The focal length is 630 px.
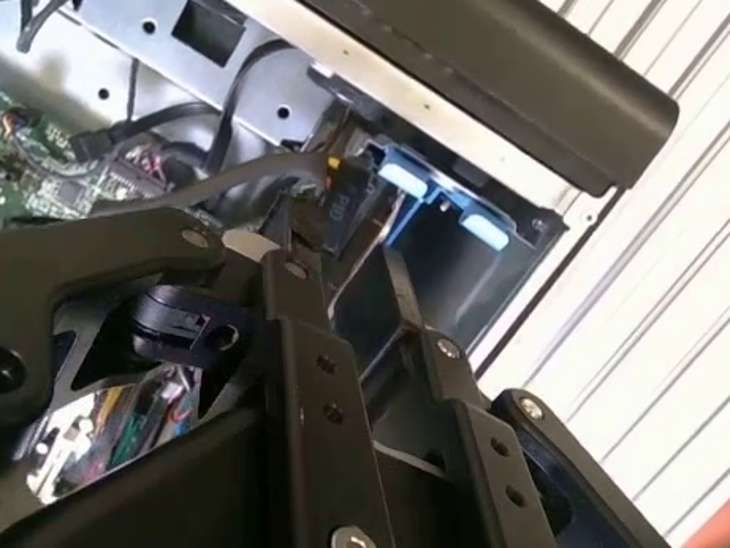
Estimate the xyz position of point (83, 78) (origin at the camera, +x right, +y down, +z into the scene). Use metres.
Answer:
(-0.152, -0.106, 0.325)

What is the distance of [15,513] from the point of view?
61 millimetres

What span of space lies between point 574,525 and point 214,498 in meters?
0.060

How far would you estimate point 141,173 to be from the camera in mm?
326

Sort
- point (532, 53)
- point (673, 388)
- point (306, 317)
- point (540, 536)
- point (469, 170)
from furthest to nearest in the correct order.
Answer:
1. point (673, 388)
2. point (469, 170)
3. point (532, 53)
4. point (306, 317)
5. point (540, 536)

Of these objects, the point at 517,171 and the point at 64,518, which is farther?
the point at 517,171

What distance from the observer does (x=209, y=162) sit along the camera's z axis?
262 mm

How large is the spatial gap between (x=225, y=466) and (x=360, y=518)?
0.018 meters

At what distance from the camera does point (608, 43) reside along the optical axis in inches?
13.49

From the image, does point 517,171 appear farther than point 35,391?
Yes

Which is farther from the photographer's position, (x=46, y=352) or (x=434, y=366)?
(x=434, y=366)

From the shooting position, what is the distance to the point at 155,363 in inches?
3.93

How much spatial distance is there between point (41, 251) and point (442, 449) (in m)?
0.064

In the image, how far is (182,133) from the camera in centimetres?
33.1

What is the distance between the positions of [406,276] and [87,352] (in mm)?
75

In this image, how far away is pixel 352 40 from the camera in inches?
7.02

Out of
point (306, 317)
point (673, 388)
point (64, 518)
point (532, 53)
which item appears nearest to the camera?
point (64, 518)

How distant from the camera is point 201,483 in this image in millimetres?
70

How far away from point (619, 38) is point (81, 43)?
0.936 feet

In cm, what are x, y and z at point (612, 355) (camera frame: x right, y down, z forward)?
(15.2, 5.1, 40.0)

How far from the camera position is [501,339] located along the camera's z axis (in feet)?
0.697

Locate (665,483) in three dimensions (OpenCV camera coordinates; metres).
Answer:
(0.201, 0.141, 0.434)

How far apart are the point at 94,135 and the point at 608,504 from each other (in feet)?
0.925
